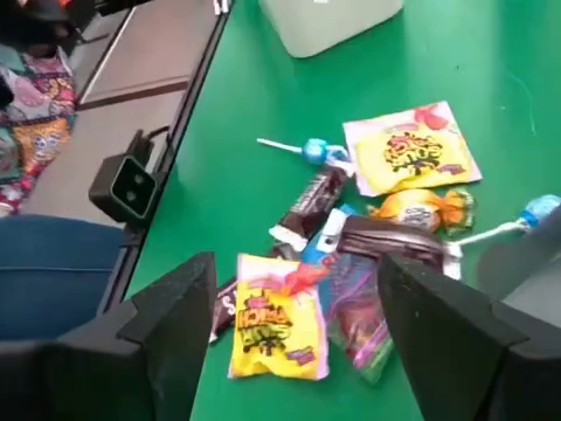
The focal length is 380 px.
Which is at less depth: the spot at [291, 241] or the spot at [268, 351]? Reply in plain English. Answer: The spot at [268, 351] is the nearer one.
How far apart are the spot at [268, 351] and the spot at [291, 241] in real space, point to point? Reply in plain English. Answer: My estimate is 7.6 centimetres.
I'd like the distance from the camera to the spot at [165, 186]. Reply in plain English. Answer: 35.7 centimetres.
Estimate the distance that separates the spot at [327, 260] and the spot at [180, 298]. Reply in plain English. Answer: 18.7 centimetres or so.
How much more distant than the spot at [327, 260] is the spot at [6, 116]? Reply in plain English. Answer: It's 159.2 centimetres deeper.
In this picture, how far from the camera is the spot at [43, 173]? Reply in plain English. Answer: I'd say 197.4 centimetres.
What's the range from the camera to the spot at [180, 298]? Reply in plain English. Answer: Depth: 7.4 centimetres.
